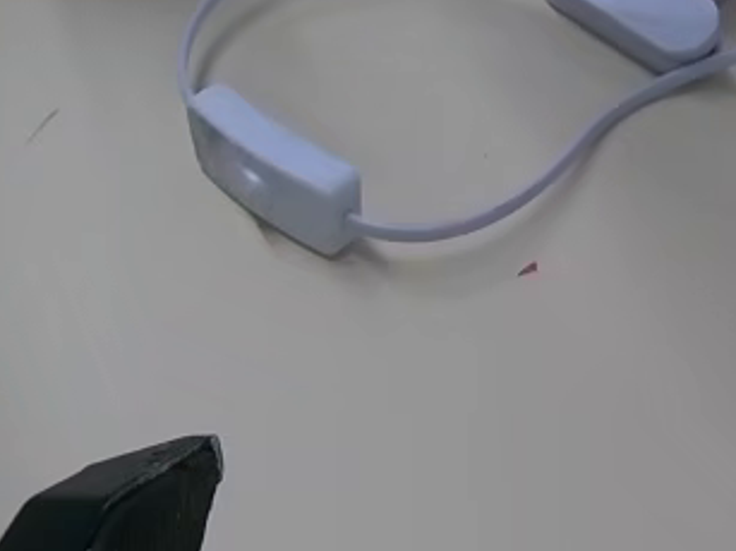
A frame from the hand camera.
Give me the range from the camera to point (29, 468). I need it in mm. -> ~225 mm
Depth order question: does point (715, 274) come after point (142, 511) going away from the camera? (Y/N) -> Y
How far back from the lens is point (713, 154), in mm? -> ~295 mm
Looking at this photo, what's the depth of point (257, 70), in mm? -> ~318 mm
How far away does point (152, 101) sit from the point where this was shot, in mm? -> ~308 mm
Point (279, 34): less than 100 mm from camera? (Y/N) -> N
Please give distance of point (152, 101) from point (142, 511). I need it in mm. -> ~243 mm
